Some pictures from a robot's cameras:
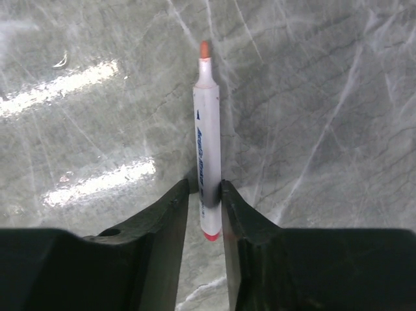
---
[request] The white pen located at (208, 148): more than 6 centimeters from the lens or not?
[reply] yes
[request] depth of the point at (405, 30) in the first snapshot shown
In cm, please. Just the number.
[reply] 12.4
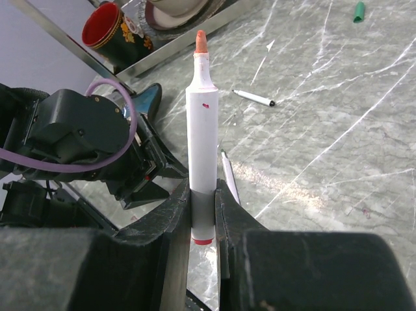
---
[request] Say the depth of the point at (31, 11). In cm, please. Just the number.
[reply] 40.7
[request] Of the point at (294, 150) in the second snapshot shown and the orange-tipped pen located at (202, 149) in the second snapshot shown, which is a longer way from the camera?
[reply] point at (294, 150) in the second snapshot shown
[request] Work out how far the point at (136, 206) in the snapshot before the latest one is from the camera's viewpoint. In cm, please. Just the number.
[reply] 15.4
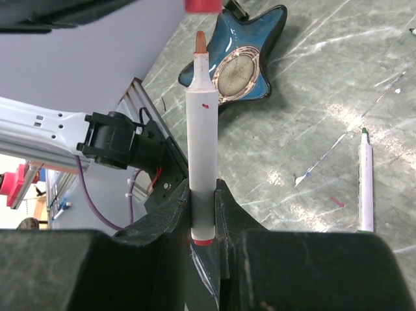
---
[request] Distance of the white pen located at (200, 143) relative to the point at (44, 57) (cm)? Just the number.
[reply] 62.8
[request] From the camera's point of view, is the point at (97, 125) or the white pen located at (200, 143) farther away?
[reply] point at (97, 125)
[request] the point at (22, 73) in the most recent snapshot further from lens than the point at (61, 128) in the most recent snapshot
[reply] yes
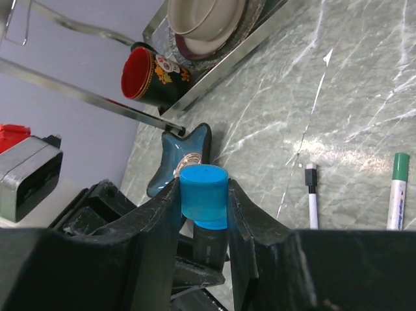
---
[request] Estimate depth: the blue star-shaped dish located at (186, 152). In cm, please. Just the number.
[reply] 53.5
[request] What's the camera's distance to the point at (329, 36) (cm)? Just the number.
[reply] 37.1
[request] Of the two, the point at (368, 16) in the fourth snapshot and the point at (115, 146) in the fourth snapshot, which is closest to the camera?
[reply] point at (368, 16) in the fourth snapshot
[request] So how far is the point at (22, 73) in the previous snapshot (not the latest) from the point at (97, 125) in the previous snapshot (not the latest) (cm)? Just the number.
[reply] 32.8
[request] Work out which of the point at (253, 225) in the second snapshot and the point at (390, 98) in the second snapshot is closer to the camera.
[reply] point at (253, 225) in the second snapshot
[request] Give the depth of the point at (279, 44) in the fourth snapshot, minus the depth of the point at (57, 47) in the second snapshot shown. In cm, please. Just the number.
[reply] -23.2
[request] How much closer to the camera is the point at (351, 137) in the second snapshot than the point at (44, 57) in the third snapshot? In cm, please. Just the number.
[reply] 23.6
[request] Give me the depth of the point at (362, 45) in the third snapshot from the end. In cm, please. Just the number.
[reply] 37.0
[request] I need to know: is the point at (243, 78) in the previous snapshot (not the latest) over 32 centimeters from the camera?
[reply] yes
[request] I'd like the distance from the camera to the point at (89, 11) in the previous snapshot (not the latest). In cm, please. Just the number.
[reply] 9.5
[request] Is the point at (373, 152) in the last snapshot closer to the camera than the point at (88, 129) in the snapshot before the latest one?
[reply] yes
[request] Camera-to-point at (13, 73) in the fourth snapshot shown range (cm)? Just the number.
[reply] 36.2
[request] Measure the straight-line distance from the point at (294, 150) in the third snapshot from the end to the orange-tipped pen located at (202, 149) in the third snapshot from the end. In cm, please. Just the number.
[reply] 27.6
